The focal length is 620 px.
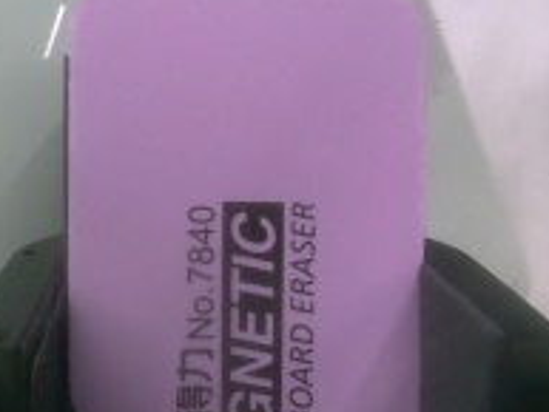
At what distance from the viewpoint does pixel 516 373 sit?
7.4 centimetres

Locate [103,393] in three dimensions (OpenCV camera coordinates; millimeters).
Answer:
(-23, 25, 79)

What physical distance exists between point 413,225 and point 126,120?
4.2 cm

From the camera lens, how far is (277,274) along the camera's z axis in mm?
85

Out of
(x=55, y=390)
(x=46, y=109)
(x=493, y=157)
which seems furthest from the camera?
(x=493, y=157)

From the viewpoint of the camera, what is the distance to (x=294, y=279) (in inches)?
3.36

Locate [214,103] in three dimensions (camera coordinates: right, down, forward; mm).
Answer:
(-8, -14, 85)

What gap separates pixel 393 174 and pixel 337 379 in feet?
0.096

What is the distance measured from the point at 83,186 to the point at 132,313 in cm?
1.8

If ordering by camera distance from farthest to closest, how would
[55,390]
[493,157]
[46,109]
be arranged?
[493,157] → [46,109] → [55,390]

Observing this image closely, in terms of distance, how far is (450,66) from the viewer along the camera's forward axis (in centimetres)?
22.6

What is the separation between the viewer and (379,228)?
89 millimetres

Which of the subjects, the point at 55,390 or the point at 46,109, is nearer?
the point at 55,390

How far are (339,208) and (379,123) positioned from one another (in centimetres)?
1.3

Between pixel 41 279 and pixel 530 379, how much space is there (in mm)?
61

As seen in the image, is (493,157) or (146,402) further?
(493,157)

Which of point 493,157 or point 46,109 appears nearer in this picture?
point 46,109

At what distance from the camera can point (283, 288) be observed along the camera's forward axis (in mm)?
85

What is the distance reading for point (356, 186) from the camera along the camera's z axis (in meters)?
0.088

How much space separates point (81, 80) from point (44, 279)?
0.027 metres

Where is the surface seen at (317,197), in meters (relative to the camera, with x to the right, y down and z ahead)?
(0.005, -0.001, 0.087)

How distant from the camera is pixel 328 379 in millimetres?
85

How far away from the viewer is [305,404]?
84 millimetres
